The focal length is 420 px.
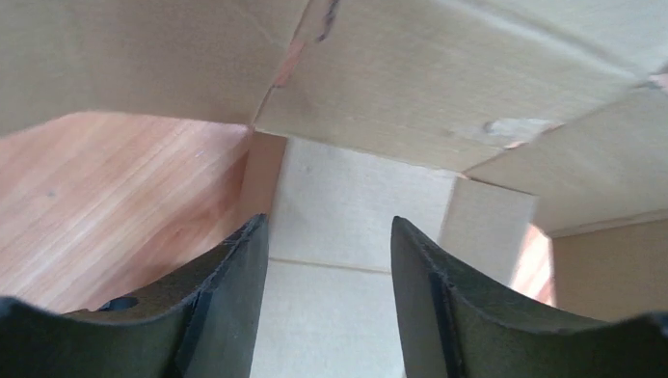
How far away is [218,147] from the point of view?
0.183 meters

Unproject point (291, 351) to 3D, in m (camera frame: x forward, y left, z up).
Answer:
(0.206, 0.021, -0.079)

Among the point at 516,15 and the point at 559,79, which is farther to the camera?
the point at 559,79

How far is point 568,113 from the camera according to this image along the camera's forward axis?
0.495 ft

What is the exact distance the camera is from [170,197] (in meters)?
0.176

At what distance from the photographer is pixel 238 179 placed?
188mm

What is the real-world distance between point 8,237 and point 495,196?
21.6 cm

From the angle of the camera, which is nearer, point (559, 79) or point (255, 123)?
point (559, 79)

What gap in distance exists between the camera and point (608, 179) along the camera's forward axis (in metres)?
0.181

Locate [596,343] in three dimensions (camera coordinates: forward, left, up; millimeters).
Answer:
(41, -26, -15)

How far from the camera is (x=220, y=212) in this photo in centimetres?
18.6

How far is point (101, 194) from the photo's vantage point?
0.164 m

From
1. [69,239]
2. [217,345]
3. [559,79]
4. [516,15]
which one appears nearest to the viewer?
[217,345]

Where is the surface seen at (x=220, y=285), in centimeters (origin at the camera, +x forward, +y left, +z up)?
(8.6, 2.3, -2.0)

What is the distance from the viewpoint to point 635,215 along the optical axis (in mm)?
196

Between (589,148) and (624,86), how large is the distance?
38mm

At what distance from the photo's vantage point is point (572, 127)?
0.159 m

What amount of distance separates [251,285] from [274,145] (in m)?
0.087

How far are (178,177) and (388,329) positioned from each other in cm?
13.6

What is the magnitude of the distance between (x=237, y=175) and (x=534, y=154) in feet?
0.431

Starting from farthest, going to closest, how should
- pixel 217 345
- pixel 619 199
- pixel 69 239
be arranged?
pixel 619 199
pixel 69 239
pixel 217 345

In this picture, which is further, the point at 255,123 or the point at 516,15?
the point at 255,123

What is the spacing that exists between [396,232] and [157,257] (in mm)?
104
